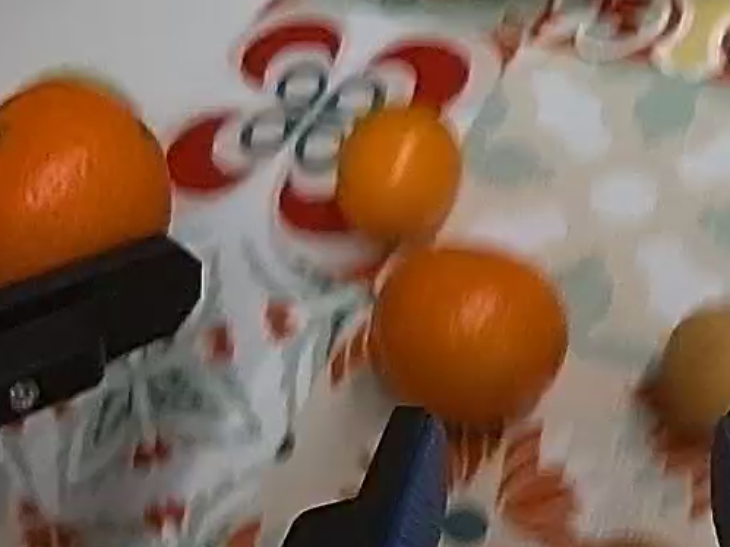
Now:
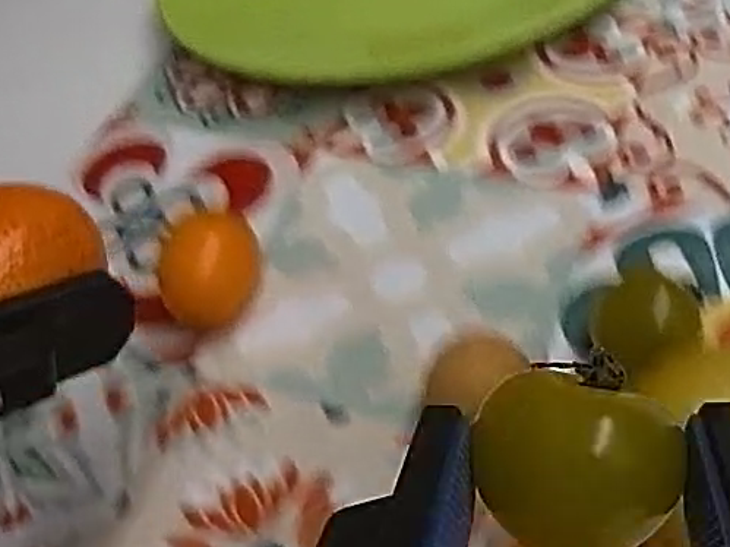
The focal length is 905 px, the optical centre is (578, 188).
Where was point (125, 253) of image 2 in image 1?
[292, 151]
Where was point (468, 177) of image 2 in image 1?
[698, 84]
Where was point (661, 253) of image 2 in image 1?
out of view
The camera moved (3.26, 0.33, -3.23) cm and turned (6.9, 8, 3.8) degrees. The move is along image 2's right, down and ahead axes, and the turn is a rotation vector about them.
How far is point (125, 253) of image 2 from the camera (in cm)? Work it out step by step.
Match in image 1: (292, 151)
Lens distortion: too large to triangulate
Depth by eye: about 27.3 cm
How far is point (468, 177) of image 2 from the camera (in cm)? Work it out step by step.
Match in image 1: (698, 84)
Lens distortion: small
Without the rotation = (698, 84) rotated by (-6.9, -8, -3.8) degrees = (567, 191)
Parallax in x = 567 - 468 = 99 px
Pixels from centre = 567 - 578 = -11 px
Depth = (focal length * move right - pixels from centre * move ahead) / parallax = (905 * 3.26 - (-11) * (-3.23)) / 99 = (2950.3 - 35.53) / 99 = 2914.77 / 99 = 29.4 cm
